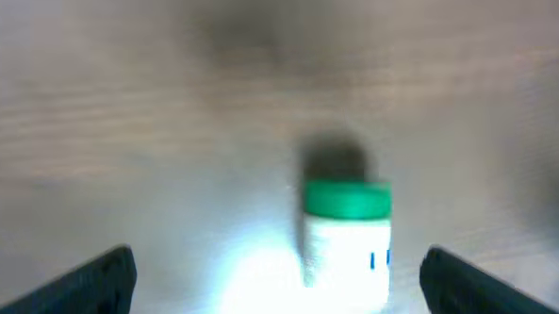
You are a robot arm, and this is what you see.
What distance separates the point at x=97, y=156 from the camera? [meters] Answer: 0.251 meters
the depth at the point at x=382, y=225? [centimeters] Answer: 21.0 centimeters
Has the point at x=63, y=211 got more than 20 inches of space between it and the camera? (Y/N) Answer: N
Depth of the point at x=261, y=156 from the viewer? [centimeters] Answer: 26.2 centimeters
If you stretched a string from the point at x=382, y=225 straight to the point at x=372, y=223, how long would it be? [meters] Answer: 0.008 meters
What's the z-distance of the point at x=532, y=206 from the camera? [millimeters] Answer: 283 millimeters
